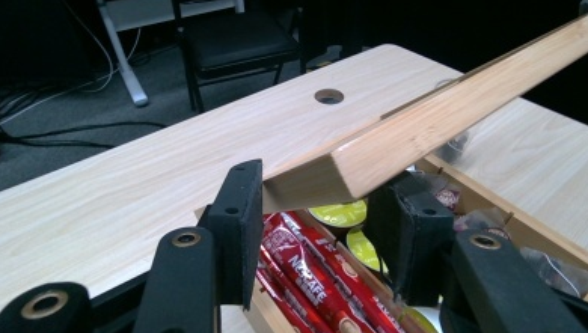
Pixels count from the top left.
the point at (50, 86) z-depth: 1.78 m
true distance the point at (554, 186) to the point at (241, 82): 1.59 m
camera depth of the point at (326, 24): 1.65 m
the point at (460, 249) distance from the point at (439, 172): 0.28 m
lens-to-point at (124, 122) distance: 1.55 m
